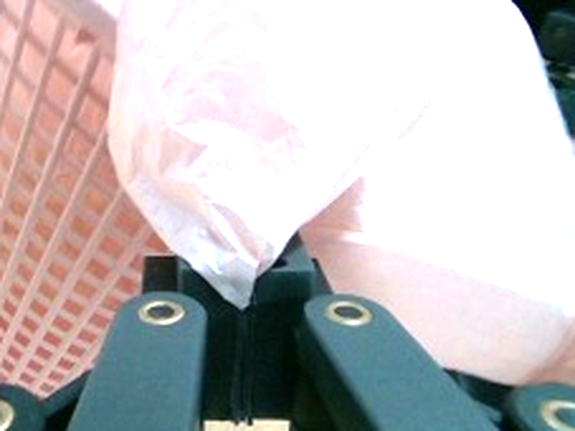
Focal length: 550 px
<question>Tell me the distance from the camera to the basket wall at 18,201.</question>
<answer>approximately 16.6 centimetres</answer>
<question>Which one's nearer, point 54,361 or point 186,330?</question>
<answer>point 186,330</answer>
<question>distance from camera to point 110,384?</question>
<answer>approximately 5.9 centimetres</answer>
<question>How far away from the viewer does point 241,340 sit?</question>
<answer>approximately 8.8 centimetres</answer>
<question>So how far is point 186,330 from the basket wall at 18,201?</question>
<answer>approximately 12.1 centimetres</answer>
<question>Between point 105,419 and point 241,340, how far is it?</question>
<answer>approximately 3.6 centimetres</answer>
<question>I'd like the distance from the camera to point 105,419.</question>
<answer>approximately 5.4 centimetres</answer>
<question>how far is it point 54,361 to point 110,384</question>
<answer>approximately 16.4 centimetres</answer>
